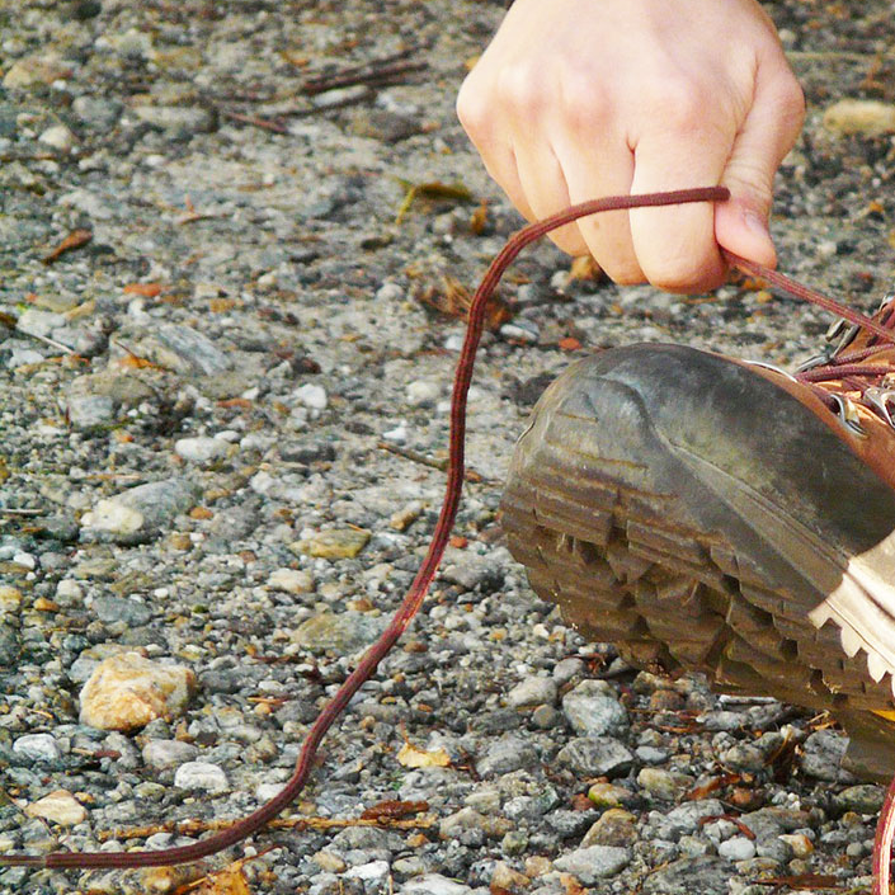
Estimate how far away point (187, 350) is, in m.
3.49
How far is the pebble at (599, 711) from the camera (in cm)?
329.8
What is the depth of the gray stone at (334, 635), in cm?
333.3
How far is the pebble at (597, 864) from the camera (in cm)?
323.3
